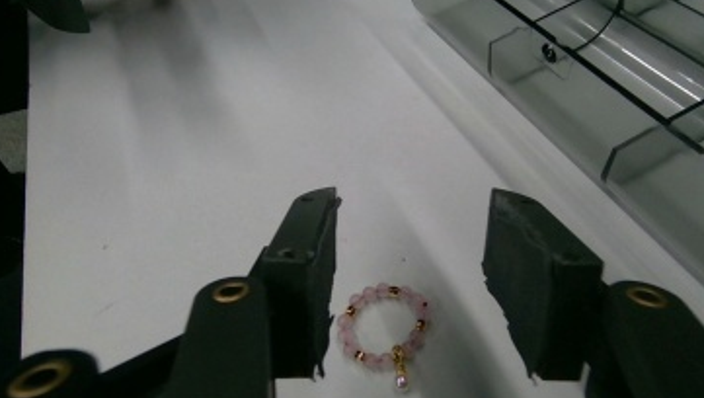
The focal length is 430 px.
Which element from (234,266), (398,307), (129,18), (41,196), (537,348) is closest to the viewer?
(537,348)

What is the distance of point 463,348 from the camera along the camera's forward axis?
0.400ft

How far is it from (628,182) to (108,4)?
321mm

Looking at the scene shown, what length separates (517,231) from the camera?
0.250 ft

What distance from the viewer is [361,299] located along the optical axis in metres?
0.136

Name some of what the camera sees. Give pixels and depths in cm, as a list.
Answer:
- tiny hanging charm (383, 338): 12.9 cm

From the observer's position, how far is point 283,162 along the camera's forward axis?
17.6 cm

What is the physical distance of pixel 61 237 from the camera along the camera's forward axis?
0.183 meters

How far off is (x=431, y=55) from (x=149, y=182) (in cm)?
13.8

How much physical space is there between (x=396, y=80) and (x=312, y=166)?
0.055m

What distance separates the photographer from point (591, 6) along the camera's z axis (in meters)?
0.165

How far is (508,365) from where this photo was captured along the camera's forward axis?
0.117 m

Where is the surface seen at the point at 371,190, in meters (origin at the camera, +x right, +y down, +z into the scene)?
(0.008, -0.003, 0.159)

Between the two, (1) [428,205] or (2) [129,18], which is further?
(2) [129,18]

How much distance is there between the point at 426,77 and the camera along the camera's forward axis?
0.602ft

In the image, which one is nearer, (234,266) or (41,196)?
(234,266)

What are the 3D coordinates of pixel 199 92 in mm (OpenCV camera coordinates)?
(-76, -53, 215)

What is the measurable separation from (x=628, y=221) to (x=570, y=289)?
83 millimetres
